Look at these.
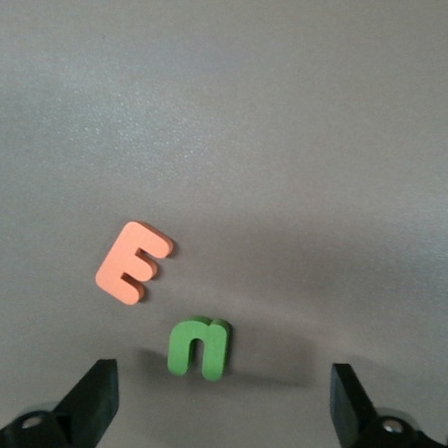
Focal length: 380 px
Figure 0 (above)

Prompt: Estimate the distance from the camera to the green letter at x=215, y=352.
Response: The green letter at x=215, y=352 sits about 15.6 cm away.

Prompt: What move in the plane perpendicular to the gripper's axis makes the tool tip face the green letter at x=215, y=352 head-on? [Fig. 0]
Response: The offset is 0.3 cm left and 1.6 cm up.

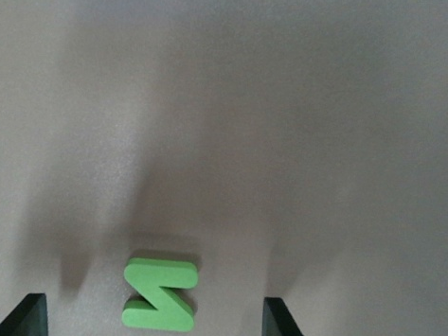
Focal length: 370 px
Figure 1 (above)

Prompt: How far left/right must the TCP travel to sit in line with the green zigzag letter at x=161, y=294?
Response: 0.3 cm right.

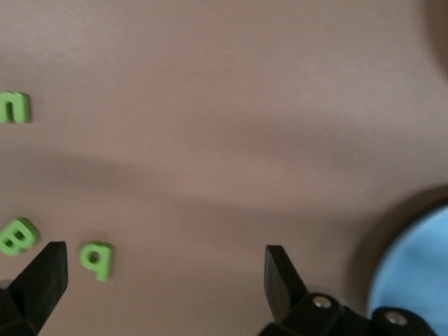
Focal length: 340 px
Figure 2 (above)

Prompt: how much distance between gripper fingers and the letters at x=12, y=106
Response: It's 19.2 cm.

